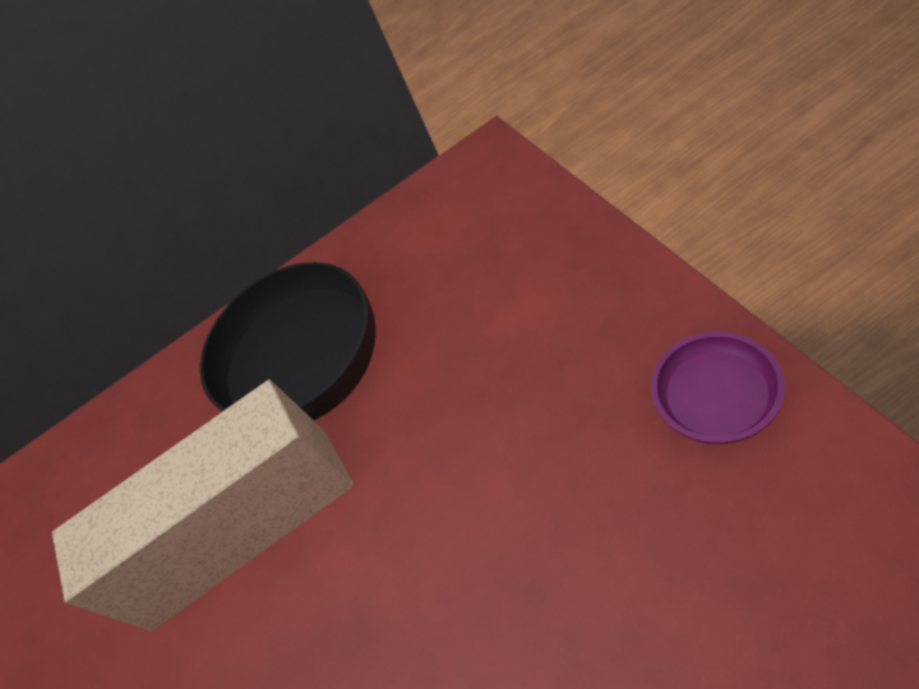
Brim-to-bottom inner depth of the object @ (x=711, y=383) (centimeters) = 1
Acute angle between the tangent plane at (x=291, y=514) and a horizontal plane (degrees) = 90
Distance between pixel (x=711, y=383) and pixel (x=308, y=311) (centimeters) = 26
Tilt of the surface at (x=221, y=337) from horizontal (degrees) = 83
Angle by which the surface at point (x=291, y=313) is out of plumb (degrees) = 90
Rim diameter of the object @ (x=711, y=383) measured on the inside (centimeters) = 6
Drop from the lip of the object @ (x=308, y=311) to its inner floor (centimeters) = 2
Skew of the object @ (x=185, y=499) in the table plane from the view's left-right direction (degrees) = 31
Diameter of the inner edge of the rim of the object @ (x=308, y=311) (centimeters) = 11
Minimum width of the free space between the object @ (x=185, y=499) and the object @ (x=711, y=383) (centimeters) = 17
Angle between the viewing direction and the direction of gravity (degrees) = 38
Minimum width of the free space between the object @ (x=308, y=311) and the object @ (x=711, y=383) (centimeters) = 17
